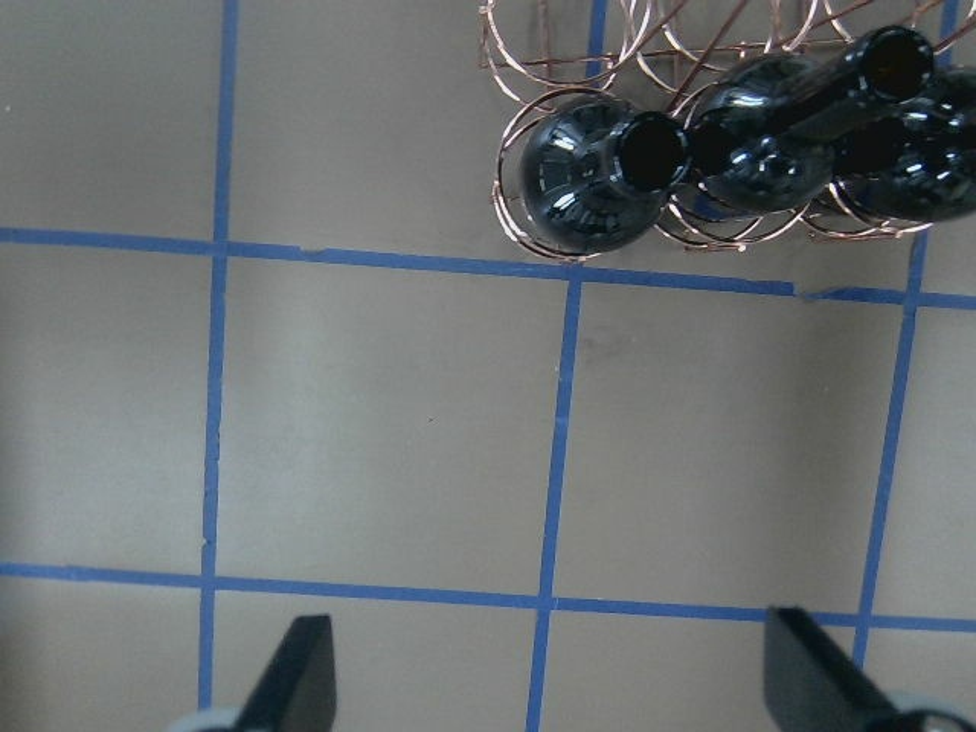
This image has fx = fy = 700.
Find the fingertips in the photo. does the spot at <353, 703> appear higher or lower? lower
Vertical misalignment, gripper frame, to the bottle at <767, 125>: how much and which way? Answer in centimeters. up by 14.7 centimetres
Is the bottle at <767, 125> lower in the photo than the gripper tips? no
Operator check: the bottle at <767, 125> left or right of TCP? right
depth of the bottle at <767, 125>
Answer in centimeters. 29.7 centimetres
